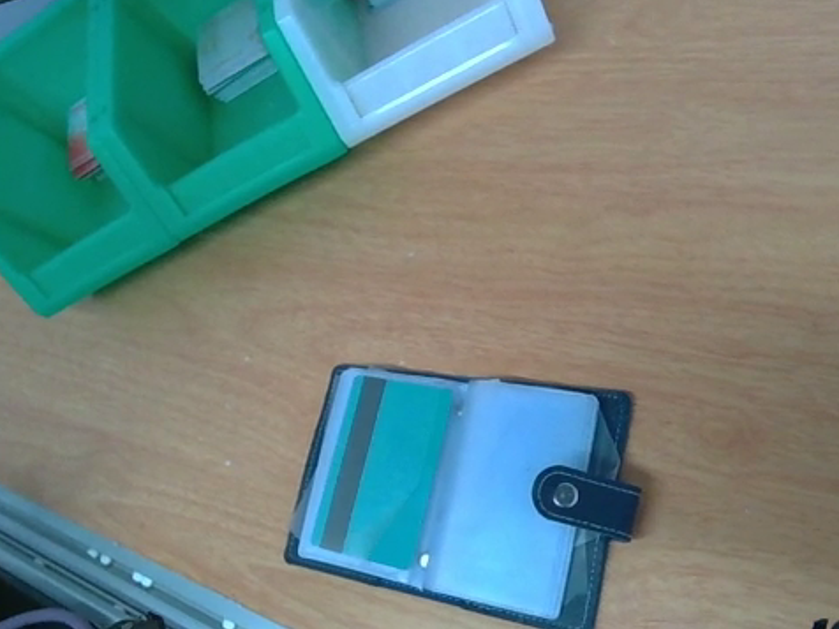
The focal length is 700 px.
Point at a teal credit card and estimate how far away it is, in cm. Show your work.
Location: (395, 421)
Opposite edges: (362, 558), (404, 383)
Apparent span = sqrt((404 - 362)^2 + (558 - 383)^2) = 180 px
Physical span ≈ 8.4 cm
Depth = focal length * physical span / apparent span = 700 * 8.4 / 180 = 32.7 cm
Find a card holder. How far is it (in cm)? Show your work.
Location: (466, 492)
Opposite edges: (443, 599), (498, 379)
Apparent span = sqrt((498 - 443)^2 + (599 - 379)^2) = 227 px
Physical span ≈ 10.0 cm
Depth = focal length * physical span / apparent span = 700 * 10.0 / 227 = 30.8 cm
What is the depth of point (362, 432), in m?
0.334
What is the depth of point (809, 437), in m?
0.263
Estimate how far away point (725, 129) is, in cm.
31.0
